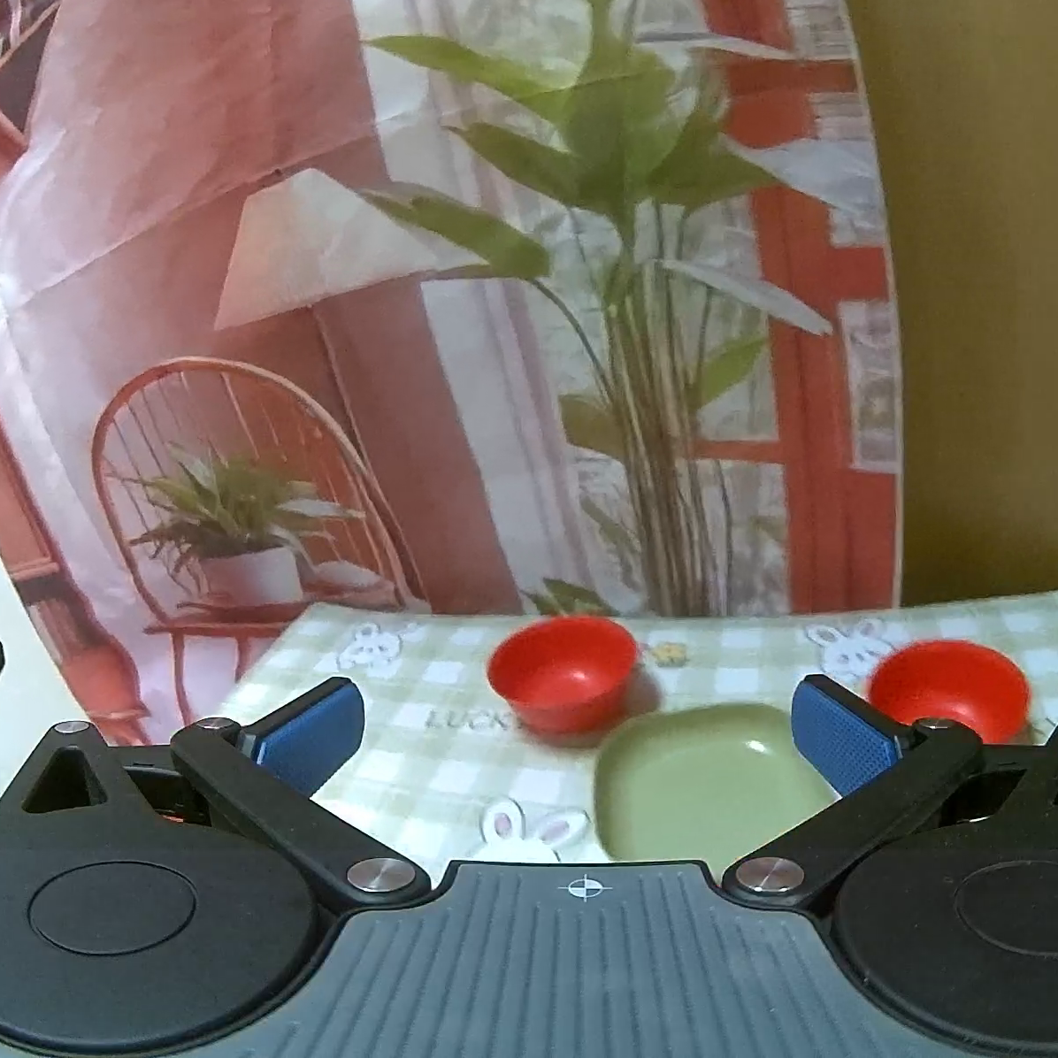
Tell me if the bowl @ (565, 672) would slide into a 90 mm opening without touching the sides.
no

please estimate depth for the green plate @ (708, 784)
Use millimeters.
424 mm

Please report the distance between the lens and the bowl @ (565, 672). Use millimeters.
551 mm

